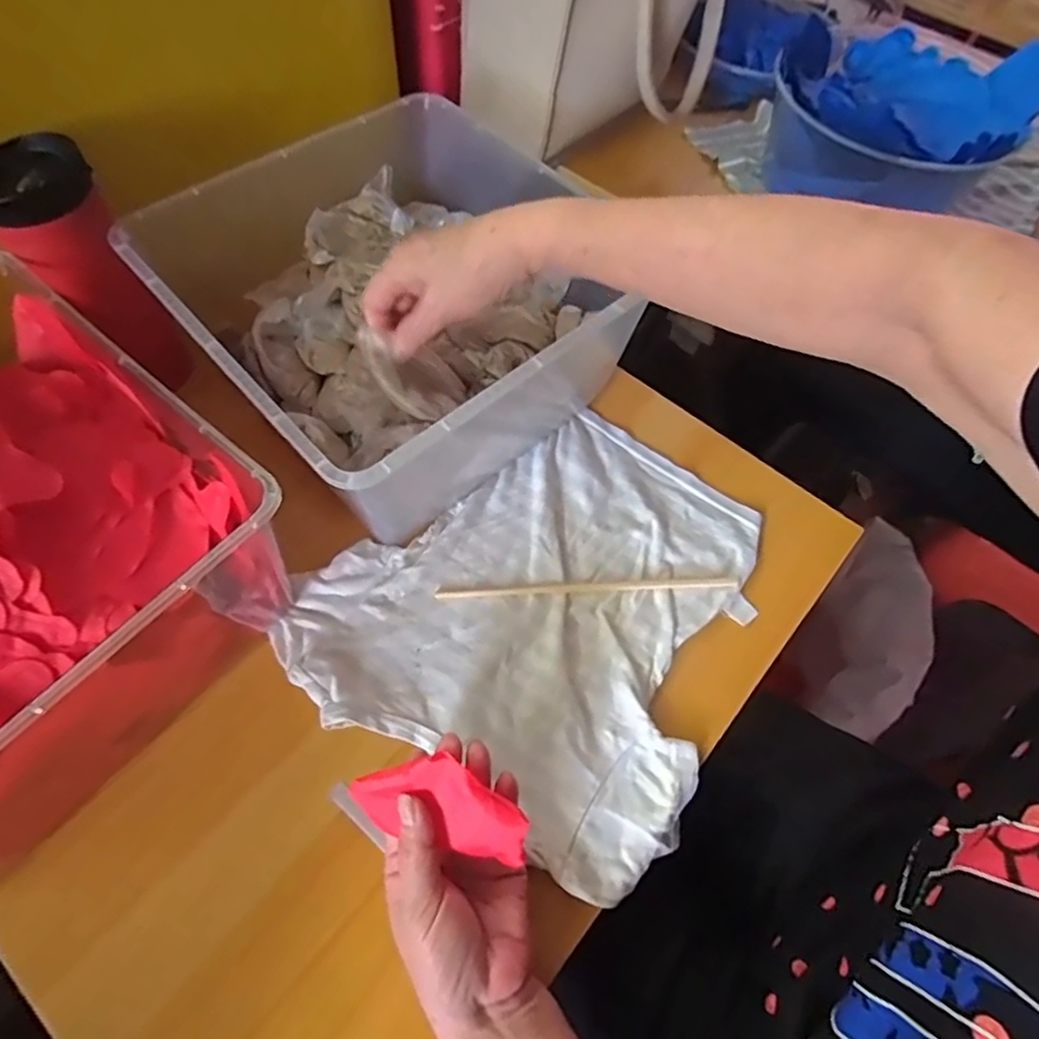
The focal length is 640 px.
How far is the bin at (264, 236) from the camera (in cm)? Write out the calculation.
Endpoints: (277, 149), (521, 452)
Actual size ≈ 31.1 cm
Apparent size = √((521 - 277)² + (452 - 149)²) = 389 px
Depth = focal length · actual size / apparent size = 640 · 31.1 / 389 = 51.2 cm
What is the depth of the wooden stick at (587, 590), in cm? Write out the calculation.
Endpoints: (436, 594), (738, 582)
Actual size ≈ 22.7 cm
Apparent size = √((738 - 436)² + (594 - 582)²) = 302 px
Depth = focal length · actual size / apparent size = 640 · 22.7 / 302 = 48.1 cm
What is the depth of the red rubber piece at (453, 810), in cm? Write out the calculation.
Endpoints: (352, 782), (529, 827)
Actual size ≈ 10.0 cm
Apparent size = √((529 - 352)² + (827 - 782)²) = 183 px
Depth = focal length · actual size / apparent size = 640 · 10.0 / 183 = 35.0 cm
